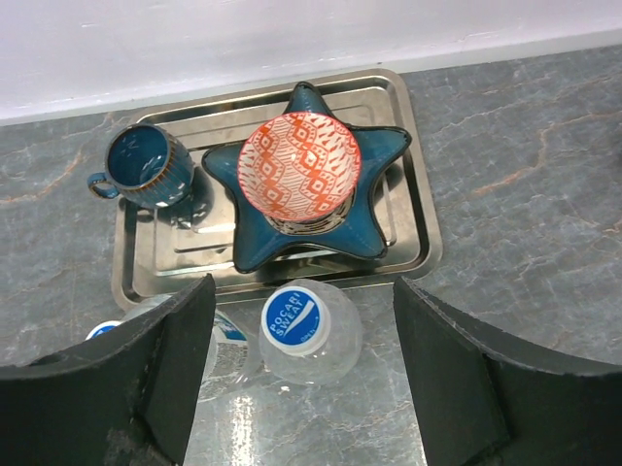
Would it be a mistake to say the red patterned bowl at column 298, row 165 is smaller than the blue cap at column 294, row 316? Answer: Yes
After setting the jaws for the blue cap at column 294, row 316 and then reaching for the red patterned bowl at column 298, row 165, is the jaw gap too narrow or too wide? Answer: Too narrow
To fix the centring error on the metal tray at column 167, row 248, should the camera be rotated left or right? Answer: Left
